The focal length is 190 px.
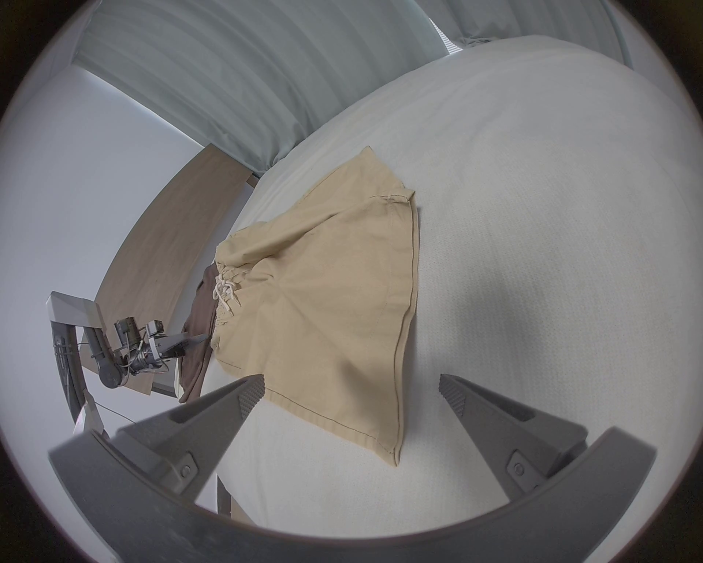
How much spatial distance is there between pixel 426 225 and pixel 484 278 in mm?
74

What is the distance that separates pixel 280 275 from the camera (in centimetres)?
26.2

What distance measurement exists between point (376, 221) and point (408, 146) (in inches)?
6.74

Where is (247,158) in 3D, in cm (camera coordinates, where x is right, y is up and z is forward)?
(-73.3, 87.5, 110.0)

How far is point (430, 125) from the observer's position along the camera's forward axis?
0.24 meters

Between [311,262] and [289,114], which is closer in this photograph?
[311,262]

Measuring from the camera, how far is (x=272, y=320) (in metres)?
0.25

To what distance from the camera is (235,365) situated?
0.28m

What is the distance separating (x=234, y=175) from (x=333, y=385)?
1.47m

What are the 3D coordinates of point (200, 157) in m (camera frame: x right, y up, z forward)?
(-0.987, 0.820, 0.896)

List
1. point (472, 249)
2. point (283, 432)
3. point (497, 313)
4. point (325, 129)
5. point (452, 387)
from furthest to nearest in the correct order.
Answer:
1. point (325, 129)
2. point (283, 432)
3. point (472, 249)
4. point (497, 313)
5. point (452, 387)

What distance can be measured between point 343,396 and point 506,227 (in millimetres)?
187

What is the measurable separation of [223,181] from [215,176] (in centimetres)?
6.6

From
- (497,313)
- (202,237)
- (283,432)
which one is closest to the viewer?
(497,313)

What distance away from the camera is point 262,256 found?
304 mm

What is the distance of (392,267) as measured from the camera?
169 mm

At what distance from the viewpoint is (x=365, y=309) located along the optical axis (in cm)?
17.0

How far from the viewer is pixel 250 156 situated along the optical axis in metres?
1.10

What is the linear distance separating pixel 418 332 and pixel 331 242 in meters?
0.13

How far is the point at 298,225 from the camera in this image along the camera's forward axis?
0.24 metres

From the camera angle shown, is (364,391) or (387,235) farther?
(387,235)

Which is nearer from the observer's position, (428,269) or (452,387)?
(452,387)

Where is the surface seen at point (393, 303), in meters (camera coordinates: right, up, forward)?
(0.035, -0.017, 0.155)
